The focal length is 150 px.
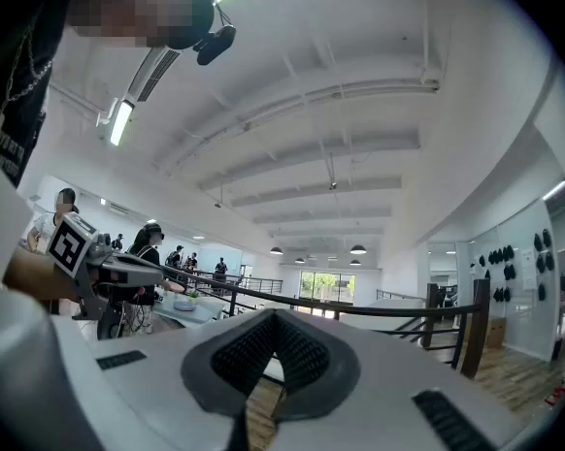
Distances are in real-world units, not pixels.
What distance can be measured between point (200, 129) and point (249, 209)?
359.0 cm

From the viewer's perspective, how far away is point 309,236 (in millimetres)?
6297

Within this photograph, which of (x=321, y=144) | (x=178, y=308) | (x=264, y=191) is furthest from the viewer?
(x=264, y=191)

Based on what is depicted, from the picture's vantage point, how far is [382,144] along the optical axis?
2200 millimetres

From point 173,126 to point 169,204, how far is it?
7.681ft

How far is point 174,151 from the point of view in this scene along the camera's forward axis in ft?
8.553

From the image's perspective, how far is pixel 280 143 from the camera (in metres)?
2.673

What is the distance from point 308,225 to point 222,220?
133.77 inches

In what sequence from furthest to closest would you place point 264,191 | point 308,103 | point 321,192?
point 264,191
point 321,192
point 308,103

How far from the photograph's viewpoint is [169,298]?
4.377 feet

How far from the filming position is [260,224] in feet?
20.740

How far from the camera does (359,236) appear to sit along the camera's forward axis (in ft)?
19.283

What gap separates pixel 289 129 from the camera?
2360mm

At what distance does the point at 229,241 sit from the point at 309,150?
4121mm

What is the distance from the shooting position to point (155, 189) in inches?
127.84

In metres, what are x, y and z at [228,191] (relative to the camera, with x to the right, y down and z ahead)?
(-1.754, -1.127, 4.601)

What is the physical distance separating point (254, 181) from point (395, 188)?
3758 millimetres

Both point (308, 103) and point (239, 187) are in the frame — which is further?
point (239, 187)

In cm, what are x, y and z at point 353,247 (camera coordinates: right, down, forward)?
(223.6, 67.9, 432.4)

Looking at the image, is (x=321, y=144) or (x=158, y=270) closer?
(x=158, y=270)

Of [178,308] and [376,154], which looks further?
[376,154]

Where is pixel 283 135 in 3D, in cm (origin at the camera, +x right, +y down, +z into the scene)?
(3.4, -166.0, 249.3)

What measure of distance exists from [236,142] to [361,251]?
4.418 metres
